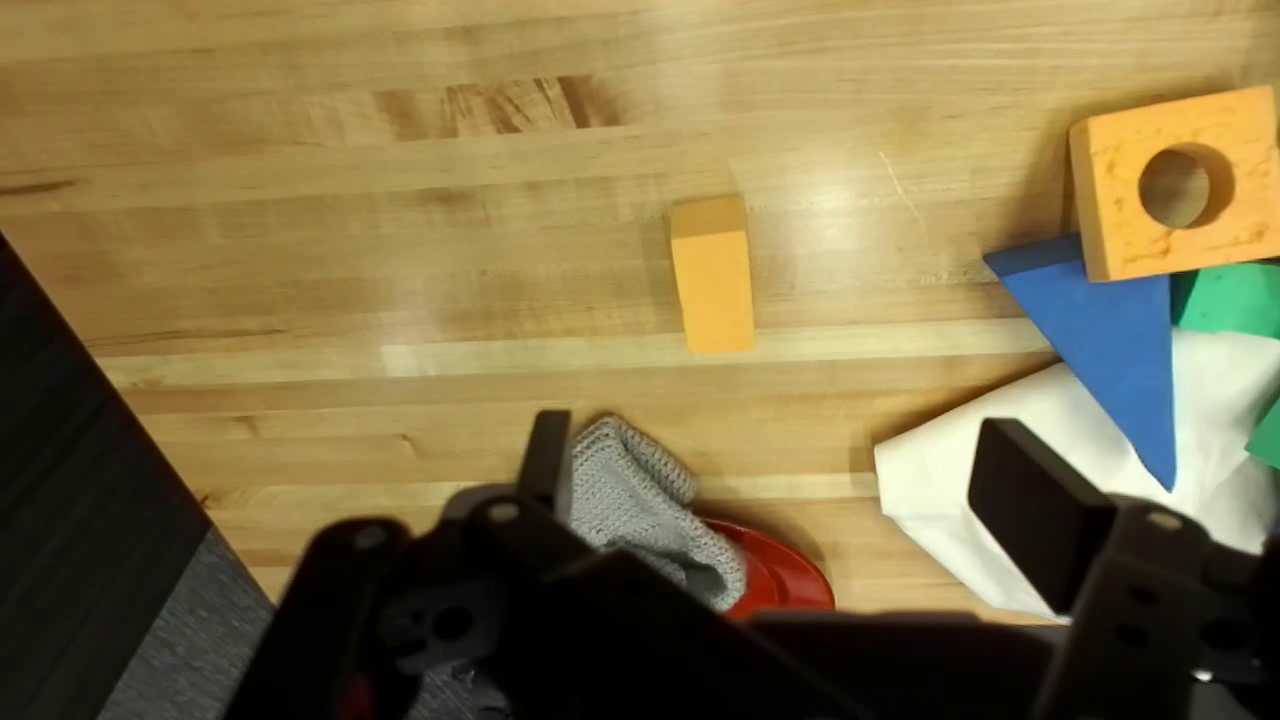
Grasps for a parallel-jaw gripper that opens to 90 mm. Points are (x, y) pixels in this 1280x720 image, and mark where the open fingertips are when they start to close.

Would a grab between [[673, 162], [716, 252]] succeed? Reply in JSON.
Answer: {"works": false, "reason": "finger_hits_object"}

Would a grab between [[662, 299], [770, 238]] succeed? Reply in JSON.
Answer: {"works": true}

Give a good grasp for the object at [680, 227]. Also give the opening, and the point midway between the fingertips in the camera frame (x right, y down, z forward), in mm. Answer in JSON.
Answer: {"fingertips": [[660, 272], [767, 259]], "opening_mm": 58, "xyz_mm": [39, -51, 395]}

